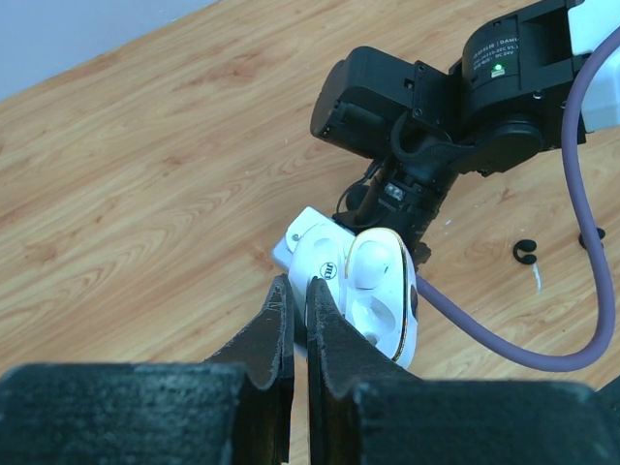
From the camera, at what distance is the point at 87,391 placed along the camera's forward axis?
0.105 ft

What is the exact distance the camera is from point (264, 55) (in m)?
0.595

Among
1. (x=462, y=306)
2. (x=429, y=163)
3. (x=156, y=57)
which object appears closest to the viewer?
(x=429, y=163)

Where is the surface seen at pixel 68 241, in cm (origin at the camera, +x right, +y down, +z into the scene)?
(-28.7, 1.1, 49.1)

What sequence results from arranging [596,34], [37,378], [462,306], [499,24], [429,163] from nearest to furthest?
[37,378], [596,34], [499,24], [429,163], [462,306]

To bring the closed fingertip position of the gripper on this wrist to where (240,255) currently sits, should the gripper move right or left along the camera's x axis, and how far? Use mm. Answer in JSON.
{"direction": "left", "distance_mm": 75}

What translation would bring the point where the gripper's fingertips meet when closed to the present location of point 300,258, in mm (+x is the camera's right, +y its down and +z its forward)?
(0, -10, 1)

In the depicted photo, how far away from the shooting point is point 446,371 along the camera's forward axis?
1.322 ft

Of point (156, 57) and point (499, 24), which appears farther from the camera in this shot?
point (156, 57)

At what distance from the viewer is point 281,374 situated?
0.228ft

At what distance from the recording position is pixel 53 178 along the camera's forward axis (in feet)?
1.740

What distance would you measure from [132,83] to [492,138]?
0.519 m

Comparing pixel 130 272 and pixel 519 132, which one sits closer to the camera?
pixel 519 132

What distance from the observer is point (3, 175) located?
1.764 feet

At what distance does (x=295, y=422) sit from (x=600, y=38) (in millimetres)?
244

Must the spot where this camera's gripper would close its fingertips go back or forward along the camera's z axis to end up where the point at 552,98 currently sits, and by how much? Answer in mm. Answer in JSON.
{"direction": "forward", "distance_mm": 80}

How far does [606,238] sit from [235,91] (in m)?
0.480

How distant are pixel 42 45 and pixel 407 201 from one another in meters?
0.560

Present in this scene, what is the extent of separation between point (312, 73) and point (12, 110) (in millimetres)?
428

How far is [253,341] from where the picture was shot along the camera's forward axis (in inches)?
3.45

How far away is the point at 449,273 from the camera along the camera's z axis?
44.3 cm

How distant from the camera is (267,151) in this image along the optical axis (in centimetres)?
52.5

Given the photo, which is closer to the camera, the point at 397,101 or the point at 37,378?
the point at 37,378

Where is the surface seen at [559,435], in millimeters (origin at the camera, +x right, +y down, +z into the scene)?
(18, 15, 31)

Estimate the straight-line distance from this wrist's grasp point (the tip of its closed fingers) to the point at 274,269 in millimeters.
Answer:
313

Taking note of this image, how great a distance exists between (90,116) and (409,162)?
473 millimetres

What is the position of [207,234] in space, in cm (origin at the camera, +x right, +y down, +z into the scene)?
(-11.8, 0.3, 48.3)
